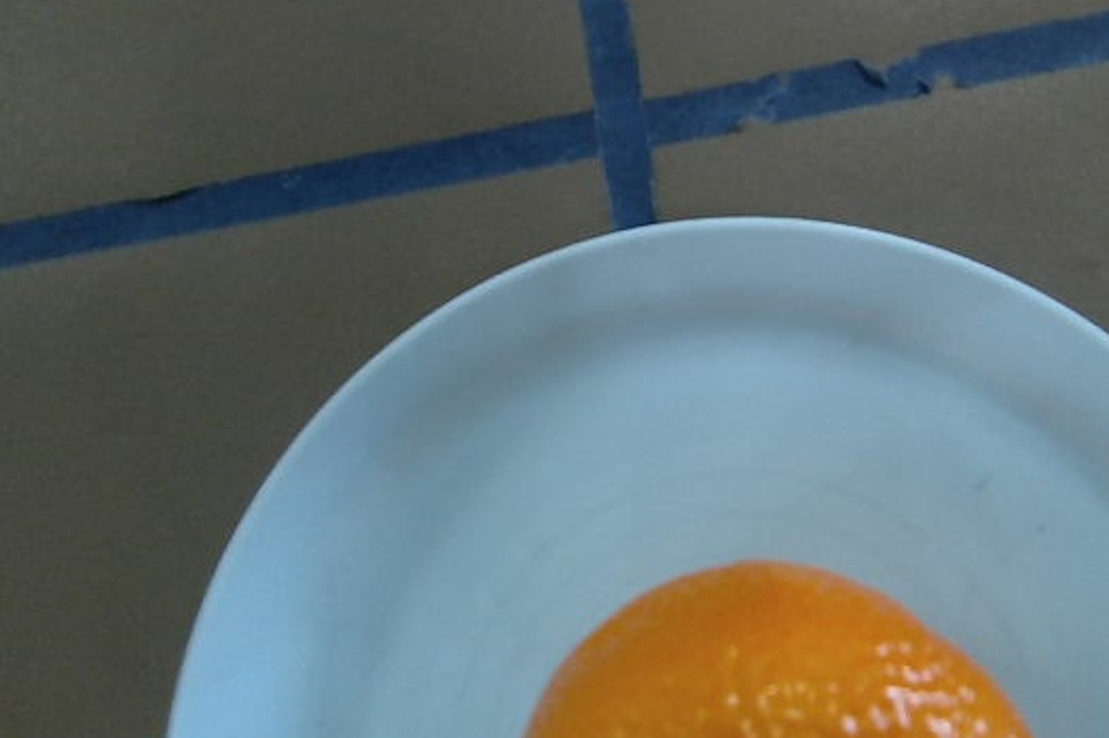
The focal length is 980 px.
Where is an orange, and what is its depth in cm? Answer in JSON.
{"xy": [765, 696], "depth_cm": 11.8}
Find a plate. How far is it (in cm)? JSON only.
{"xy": [657, 402], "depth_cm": 17.7}
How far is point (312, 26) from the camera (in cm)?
20.4
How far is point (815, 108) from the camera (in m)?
0.188
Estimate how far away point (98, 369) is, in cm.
19.7
